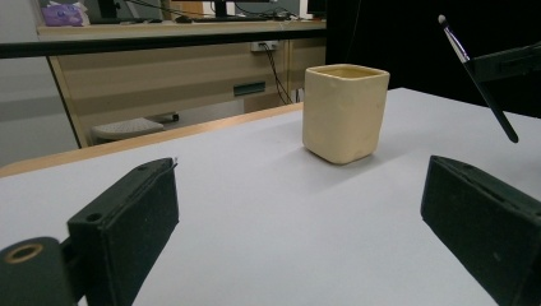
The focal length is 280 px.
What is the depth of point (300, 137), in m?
0.436
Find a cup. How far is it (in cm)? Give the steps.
Location: (345, 111)
Edges: (303, 110), (382, 117)
Size in the image = √((382 − 303)² + (117 − 110)²) = 79 px
Real size ≈ 9.8 cm
Distance from the camera = focal length × real size ÷ size in the image = 280 × 9.8 ÷ 79 = 34.7 cm
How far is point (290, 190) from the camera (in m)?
0.307
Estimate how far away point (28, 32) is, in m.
1.000
